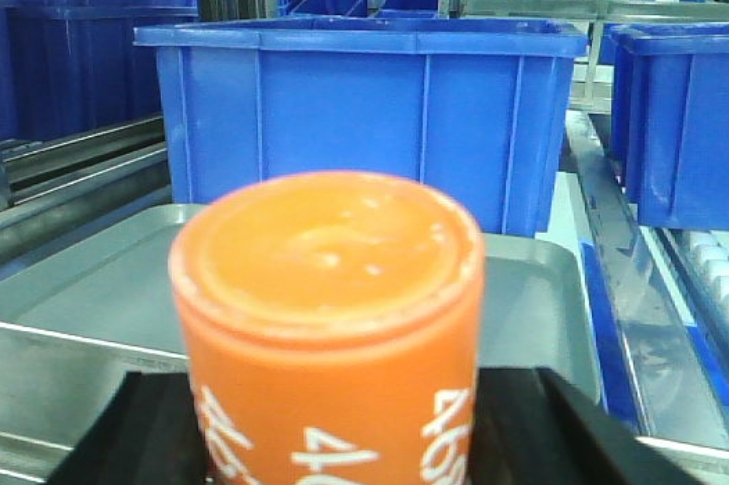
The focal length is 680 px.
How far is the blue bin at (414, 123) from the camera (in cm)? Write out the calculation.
True size ≈ 32.8 cm
Endpoints: (162, 113), (563, 129)
Size in the image = √((563 − 162)² + (129 − 113)²) = 401 px
Distance from the camera = focal length × true size / size in the image = 680 × 32.8 / 401 = 55.6 cm
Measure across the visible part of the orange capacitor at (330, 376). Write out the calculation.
True size ≈ 4.0 cm
Endpoints: (189, 376), (476, 376)
Size in the image = 476 − 189 = 287 px
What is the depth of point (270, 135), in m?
0.569
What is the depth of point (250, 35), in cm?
53.4
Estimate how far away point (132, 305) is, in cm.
44.8
